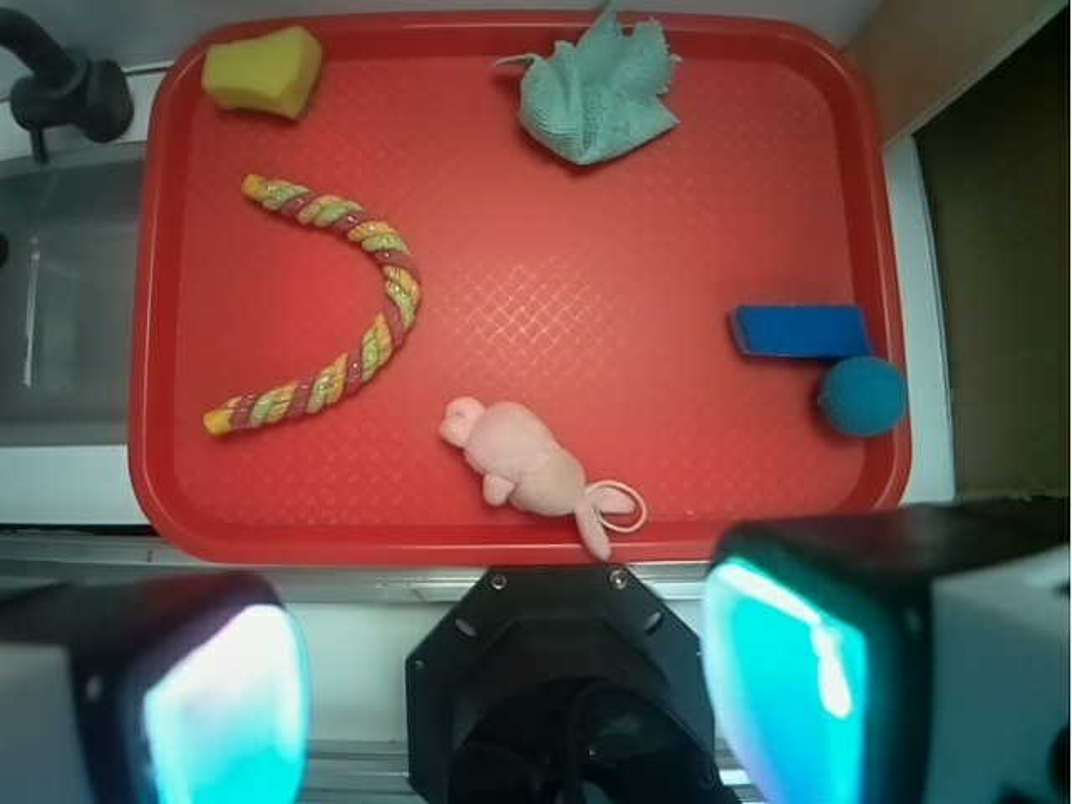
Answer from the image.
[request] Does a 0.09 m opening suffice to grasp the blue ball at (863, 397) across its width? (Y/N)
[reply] Y
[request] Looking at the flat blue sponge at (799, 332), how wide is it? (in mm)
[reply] 29 mm
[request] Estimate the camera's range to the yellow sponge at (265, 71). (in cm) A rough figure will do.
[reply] 29 cm
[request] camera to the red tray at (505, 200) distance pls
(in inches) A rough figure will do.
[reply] 12 in
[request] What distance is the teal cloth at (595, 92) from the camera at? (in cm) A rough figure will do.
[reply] 29 cm
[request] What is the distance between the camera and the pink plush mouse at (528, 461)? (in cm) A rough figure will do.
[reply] 27 cm
